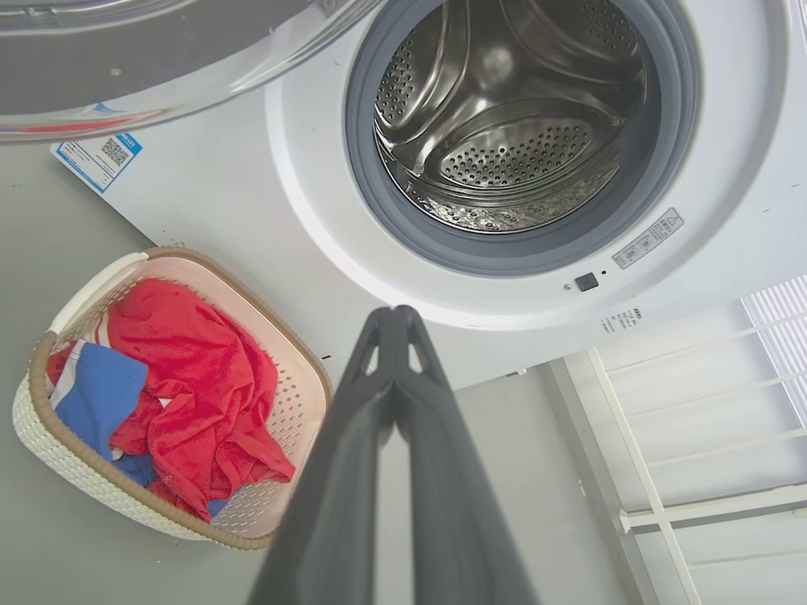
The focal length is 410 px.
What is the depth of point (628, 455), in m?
1.878
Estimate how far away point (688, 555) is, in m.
1.683
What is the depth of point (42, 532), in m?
0.376
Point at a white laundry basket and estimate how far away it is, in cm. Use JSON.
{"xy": [55, 444], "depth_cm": 32.9}
